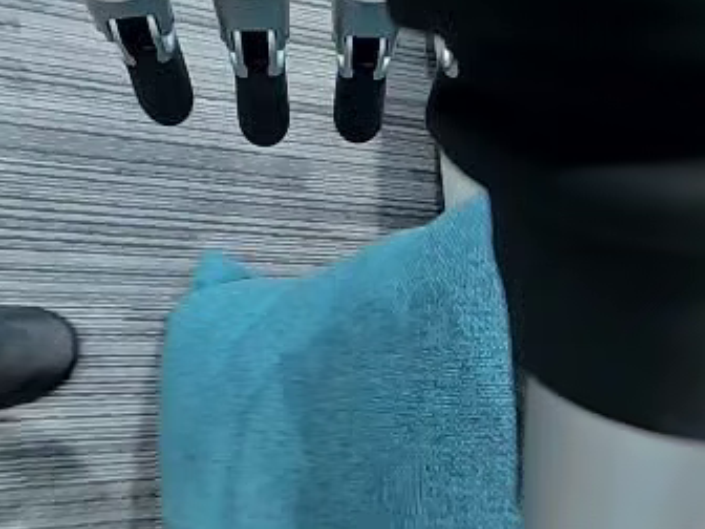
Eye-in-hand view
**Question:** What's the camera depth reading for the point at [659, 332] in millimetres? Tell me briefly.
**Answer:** The depth of the point at [659, 332] is 59mm.

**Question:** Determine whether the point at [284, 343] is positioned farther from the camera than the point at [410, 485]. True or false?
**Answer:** True

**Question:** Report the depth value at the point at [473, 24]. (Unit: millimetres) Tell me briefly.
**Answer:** Seen from the camera, the point at [473, 24] lies at a depth of 58mm.

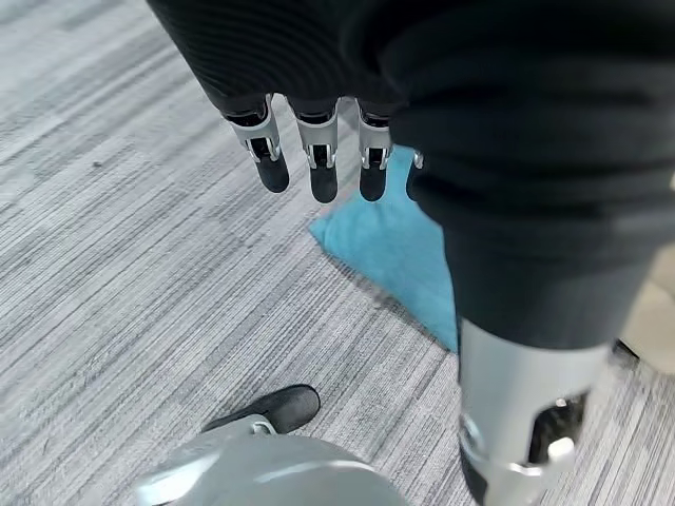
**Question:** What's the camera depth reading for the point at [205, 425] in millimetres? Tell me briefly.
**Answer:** The depth of the point at [205, 425] is 511mm.

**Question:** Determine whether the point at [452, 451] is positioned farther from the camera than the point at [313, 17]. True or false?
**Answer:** True

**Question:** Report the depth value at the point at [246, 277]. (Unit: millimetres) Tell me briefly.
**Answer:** Seen from the camera, the point at [246, 277] lies at a depth of 575mm.

